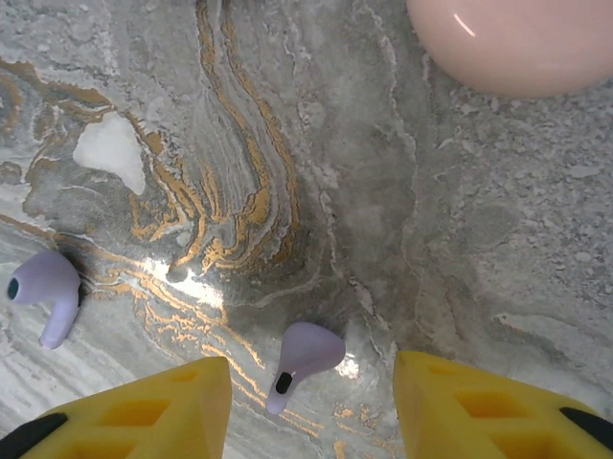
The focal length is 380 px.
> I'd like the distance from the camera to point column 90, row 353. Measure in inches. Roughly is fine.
Estimated at 5 in.
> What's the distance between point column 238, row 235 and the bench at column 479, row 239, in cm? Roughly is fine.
~6 cm
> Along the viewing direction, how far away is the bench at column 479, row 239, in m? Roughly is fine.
0.09 m from the camera.
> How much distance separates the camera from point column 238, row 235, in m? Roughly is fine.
Looks like 0.10 m.
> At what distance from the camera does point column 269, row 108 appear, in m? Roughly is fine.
Looks like 0.09 m.
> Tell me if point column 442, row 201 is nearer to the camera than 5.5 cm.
No
